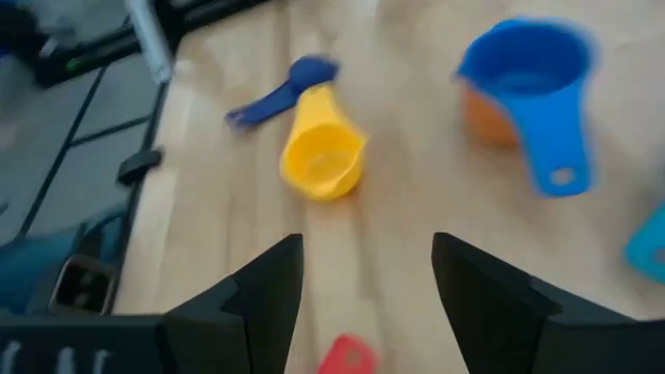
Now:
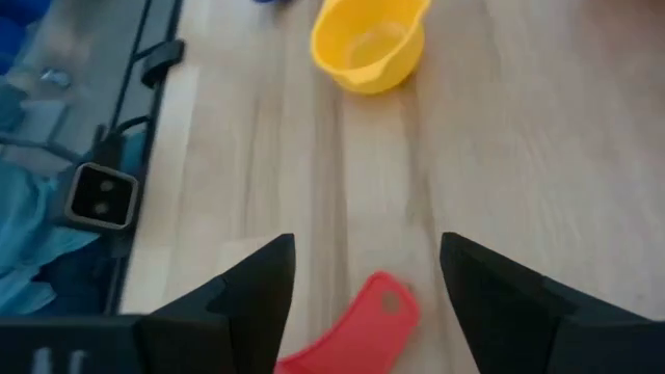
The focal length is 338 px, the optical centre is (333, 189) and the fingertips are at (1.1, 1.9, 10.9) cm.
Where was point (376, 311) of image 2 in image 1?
[342, 365]
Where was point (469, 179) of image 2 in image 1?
[403, 264]
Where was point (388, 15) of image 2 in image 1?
[337, 145]
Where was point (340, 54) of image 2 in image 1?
[302, 170]
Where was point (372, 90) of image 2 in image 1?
[329, 198]
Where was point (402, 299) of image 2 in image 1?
[361, 354]
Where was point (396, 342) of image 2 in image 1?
out of view
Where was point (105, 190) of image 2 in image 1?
[84, 284]
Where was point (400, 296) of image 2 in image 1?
[359, 352]
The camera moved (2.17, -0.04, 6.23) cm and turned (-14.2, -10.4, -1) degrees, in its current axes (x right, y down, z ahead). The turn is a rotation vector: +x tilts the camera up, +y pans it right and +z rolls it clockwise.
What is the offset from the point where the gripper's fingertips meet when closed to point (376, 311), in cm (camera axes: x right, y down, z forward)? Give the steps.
Same point in image 1: (342, 365)
Lens distortion: small, but the shift is too small to rely on once the turn is undone
Depth: about 15.3 cm
Right of the camera = (x - centre x) * depth / focal length = (376 - 333) * 15.3 / 338 = 1.9 cm
Down from the camera = (y - centre y) * depth / focal length = (311 - 189) * 15.3 / 338 = 5.5 cm
Offset = (right, down, depth) - fingertips = (1.9, 5.5, 15.3) - (1.1, 1.9, 10.9) = (0.8, 3.6, 4.4) cm
Between the fingers? no
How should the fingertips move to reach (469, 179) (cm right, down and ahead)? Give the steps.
Same point in image 1: (403, 264)
Lens distortion: small
With the camera's turn undone = (403, 264) rotated by (14.2, 10.4, 1) degrees = (467, 182)
Parallax in y = 182 - 179 = 3 px, too small to triangulate
Depth: about 16.4 cm
Right of the camera = (x - centre x) * depth / focal length = (469 - 333) * 16.4 / 338 = 6.6 cm
Down from the camera = (y - centre y) * depth / focal length = (179 - 189) * 16.4 / 338 = -0.5 cm
Offset = (right, down, depth) - fingertips = (6.6, -0.5, 16.4) - (1.1, 1.9, 10.9) = (5.5, -2.4, 5.5) cm
Between the fingers? no
